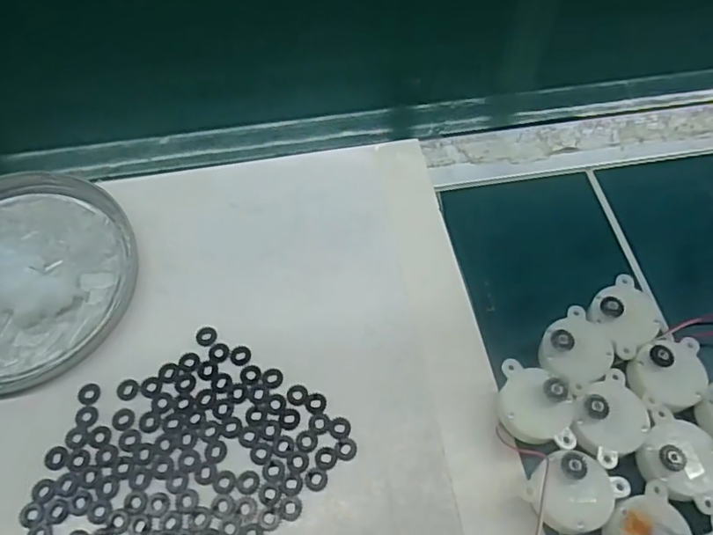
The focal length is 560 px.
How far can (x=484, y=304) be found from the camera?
1.004 feet

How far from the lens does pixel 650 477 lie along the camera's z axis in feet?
0.782

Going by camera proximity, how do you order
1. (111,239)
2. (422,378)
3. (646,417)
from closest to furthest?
(646,417) < (422,378) < (111,239)

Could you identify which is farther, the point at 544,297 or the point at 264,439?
the point at 544,297

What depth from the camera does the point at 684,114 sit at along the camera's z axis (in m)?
0.374

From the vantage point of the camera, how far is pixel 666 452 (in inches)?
9.34

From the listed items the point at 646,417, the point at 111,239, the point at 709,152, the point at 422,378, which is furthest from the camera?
the point at 709,152

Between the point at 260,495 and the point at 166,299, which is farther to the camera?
the point at 166,299

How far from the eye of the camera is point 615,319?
0.274m

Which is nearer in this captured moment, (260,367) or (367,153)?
(260,367)

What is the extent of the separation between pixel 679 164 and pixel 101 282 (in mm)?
357

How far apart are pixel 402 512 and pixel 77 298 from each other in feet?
0.663

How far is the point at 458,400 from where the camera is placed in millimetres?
279

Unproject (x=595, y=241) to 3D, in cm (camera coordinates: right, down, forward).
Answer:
(13.9, -1.5, 32.6)

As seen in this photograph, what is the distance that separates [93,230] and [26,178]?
54 mm

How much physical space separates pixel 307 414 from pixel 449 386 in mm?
72

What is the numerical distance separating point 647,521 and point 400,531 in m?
0.100

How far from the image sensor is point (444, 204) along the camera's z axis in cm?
33.8

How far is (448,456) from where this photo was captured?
265mm

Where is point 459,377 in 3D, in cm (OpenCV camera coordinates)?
(5.3, 5.6, 28.5)

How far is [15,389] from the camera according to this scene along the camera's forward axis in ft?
0.920

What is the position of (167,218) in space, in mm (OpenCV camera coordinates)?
(-111, -29, 328)

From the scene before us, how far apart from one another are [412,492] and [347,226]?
0.149m
